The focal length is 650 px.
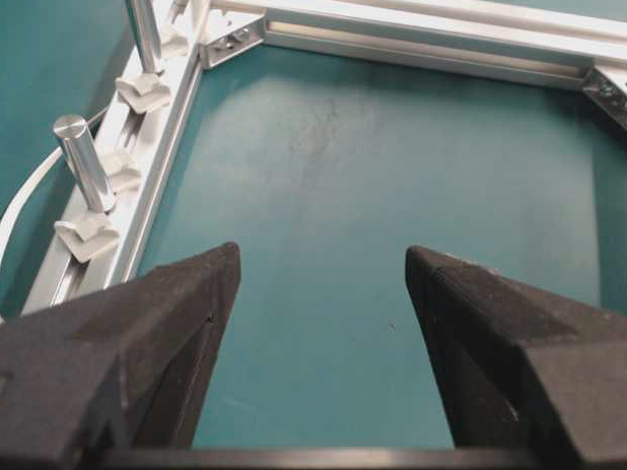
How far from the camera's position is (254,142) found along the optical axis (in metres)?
0.338

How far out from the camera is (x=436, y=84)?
1.206ft

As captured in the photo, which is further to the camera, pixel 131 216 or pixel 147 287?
pixel 131 216

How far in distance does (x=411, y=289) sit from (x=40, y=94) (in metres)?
0.268

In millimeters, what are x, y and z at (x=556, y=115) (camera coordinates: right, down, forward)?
(135, -67, 361)

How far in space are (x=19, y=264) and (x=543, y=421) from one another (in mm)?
264

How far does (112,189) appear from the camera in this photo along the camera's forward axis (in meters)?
0.276

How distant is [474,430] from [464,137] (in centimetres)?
24.9

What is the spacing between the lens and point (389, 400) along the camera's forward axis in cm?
27.3

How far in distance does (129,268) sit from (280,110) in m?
0.125

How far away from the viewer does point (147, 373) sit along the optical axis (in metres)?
0.098

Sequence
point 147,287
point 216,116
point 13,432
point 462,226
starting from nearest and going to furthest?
point 13,432
point 147,287
point 462,226
point 216,116

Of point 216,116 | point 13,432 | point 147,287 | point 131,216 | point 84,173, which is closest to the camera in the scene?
point 13,432

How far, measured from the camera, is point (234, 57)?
0.368 meters

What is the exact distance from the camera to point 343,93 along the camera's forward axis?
360 millimetres

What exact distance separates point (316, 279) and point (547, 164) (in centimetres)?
14.2

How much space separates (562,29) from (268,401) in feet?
0.825

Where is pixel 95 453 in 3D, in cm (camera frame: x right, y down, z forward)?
(-2.8, 2.8, 8.4)

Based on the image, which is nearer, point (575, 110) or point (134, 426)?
point (134, 426)

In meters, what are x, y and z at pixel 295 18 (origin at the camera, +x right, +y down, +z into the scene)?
(-0.010, -0.120, 0.356)

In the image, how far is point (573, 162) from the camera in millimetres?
344

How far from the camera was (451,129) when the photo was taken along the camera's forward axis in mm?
351

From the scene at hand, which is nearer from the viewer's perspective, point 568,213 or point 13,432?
point 13,432
